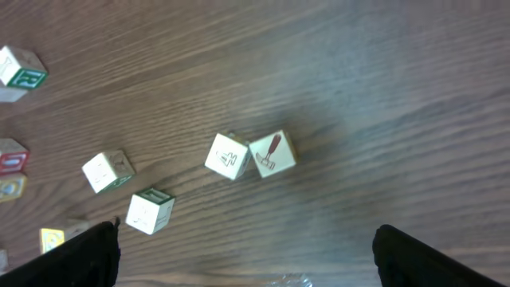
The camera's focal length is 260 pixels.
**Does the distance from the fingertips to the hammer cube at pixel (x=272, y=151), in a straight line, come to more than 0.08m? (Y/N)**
Y.

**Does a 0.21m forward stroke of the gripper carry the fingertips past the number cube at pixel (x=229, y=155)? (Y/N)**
Y.

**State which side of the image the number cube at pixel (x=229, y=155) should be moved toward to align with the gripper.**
right

